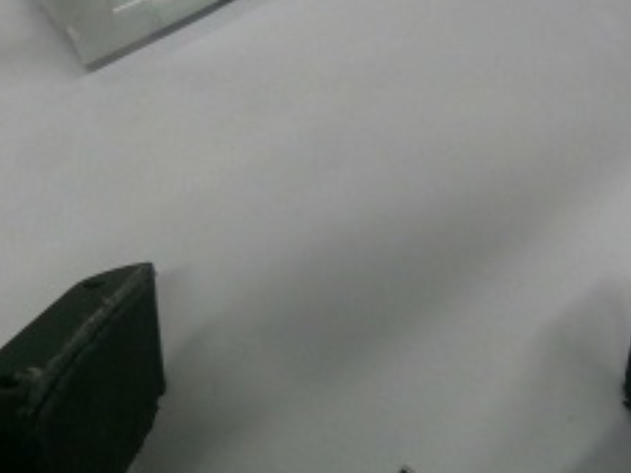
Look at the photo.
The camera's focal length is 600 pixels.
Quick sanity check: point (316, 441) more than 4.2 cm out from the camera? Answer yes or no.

yes

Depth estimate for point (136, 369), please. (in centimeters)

about 8.4 cm

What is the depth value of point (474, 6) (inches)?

about 6.0 in

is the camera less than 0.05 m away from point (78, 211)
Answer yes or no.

no

